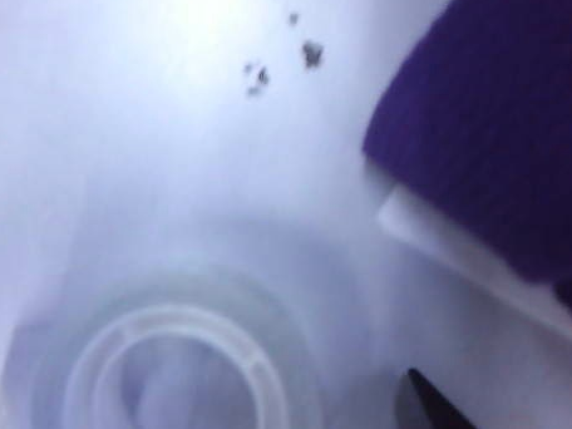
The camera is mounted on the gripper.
The separation between the fingertips and the purple cloth at (502, 119) measures 7cm.
